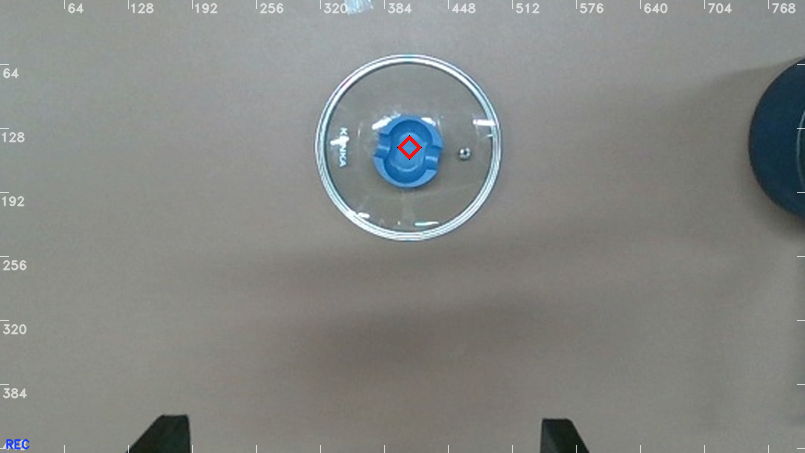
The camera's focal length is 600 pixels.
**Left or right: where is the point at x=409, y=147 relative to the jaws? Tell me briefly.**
My answer: right.

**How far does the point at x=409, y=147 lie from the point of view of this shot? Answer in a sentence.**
I'd estimate 51cm.

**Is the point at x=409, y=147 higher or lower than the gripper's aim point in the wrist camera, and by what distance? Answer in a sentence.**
Jog 8cm up.

